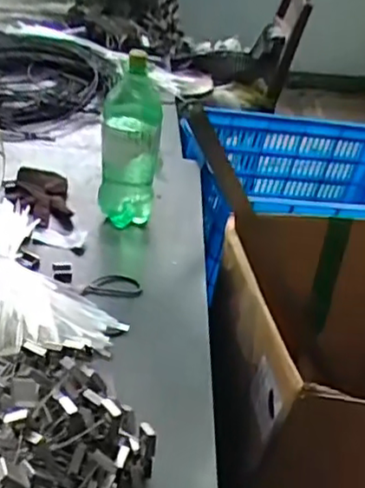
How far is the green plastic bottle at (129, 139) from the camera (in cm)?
119.3
